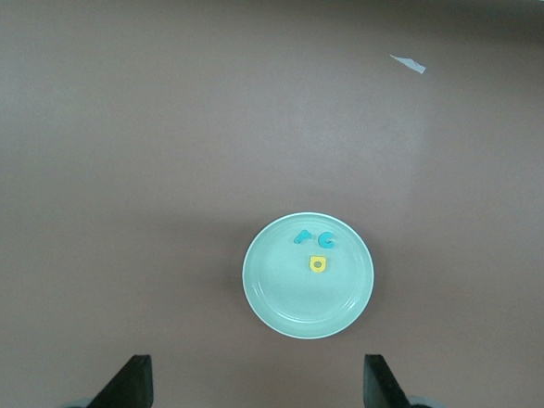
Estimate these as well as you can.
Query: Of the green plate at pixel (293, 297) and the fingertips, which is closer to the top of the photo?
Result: The green plate at pixel (293, 297).
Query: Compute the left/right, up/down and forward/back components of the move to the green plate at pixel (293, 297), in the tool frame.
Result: Right by 28 mm, down by 85 mm, forward by 400 mm.
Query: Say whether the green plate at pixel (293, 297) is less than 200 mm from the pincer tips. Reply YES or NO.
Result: NO.
